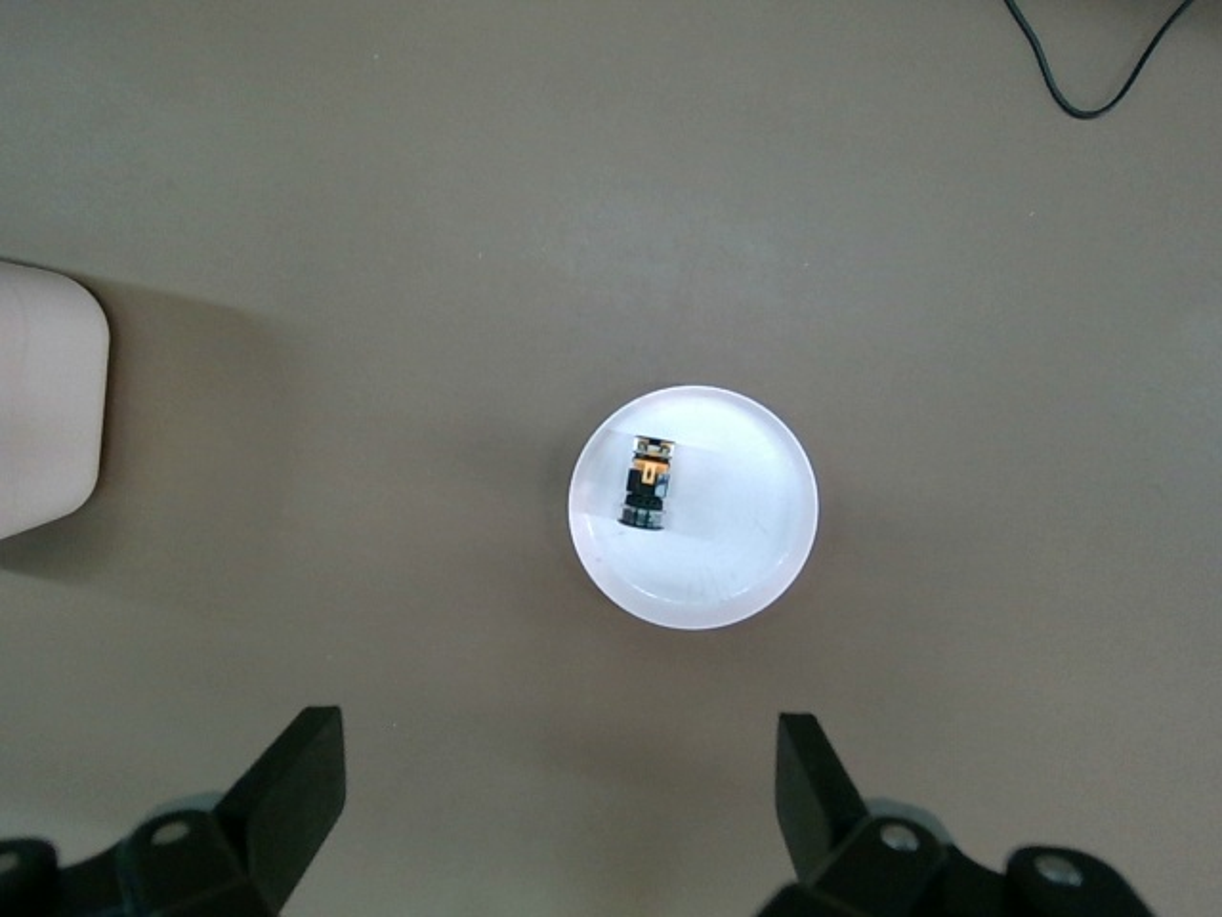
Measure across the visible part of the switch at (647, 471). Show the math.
Physical span ≈ 6.7 cm
Edge pixels: (639, 528), (653, 437)
Span in pixels = √((653 - 639)² + (528 - 437)²) = 92 px
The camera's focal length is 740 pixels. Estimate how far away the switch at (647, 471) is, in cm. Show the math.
Distance = focal length × physical span / span in pixels = 740 × 6.7 / 92 = 53.9 cm
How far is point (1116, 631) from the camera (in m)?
0.55
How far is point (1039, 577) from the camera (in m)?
0.55
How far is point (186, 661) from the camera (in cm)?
62.5
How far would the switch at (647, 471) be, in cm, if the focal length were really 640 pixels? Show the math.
Distance = focal length × physical span / span in pixels = 640 × 6.7 / 92 = 46.6 cm
